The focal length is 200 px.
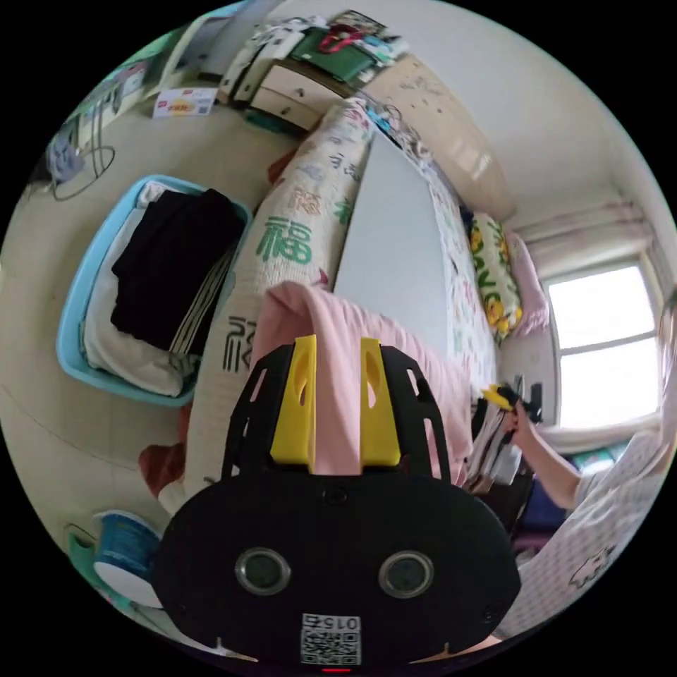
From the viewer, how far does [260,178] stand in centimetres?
75.0

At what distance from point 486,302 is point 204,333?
5.561 ft

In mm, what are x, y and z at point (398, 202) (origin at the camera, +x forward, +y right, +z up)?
(590, 227, 516)

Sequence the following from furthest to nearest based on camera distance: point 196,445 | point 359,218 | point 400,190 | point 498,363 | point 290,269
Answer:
point 498,363 > point 400,190 > point 359,218 > point 290,269 > point 196,445

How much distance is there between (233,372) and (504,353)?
2306mm

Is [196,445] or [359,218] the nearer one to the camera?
[196,445]

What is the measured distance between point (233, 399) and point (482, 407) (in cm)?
83.0

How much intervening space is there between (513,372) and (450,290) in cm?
153.3

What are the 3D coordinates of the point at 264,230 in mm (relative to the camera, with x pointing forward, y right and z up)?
(306, -128, 204)

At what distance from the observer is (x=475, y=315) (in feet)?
3.31

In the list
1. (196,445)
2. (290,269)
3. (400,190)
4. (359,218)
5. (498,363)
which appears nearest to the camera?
(196,445)

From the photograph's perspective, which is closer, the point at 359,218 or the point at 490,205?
the point at 359,218

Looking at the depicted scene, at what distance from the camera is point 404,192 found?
653 millimetres

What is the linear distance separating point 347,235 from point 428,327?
34.9 cm

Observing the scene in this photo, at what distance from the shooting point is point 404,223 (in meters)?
0.58

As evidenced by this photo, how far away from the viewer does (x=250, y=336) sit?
259 millimetres

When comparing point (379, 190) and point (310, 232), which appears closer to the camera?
point (310, 232)

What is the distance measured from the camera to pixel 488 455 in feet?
1.76

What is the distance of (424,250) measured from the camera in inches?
24.96

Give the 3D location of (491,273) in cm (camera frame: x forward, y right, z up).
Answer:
(120.1, 120.2, 55.1)

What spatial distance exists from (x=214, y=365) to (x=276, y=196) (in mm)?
357

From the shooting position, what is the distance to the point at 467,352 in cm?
78.6

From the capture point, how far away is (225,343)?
0.25 m
